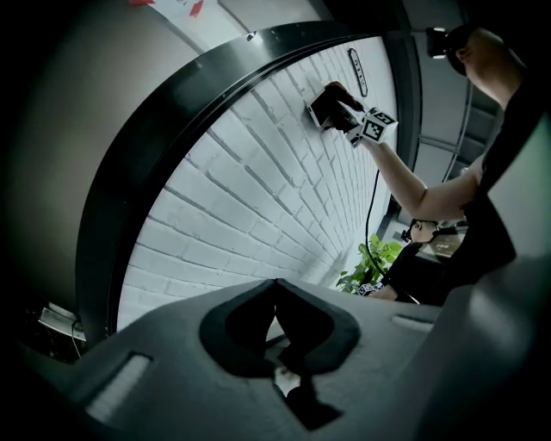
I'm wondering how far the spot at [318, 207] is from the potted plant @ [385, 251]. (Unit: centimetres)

117.2

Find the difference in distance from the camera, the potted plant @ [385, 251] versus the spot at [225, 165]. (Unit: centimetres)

84.7

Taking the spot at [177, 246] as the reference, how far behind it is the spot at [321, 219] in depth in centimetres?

35.0

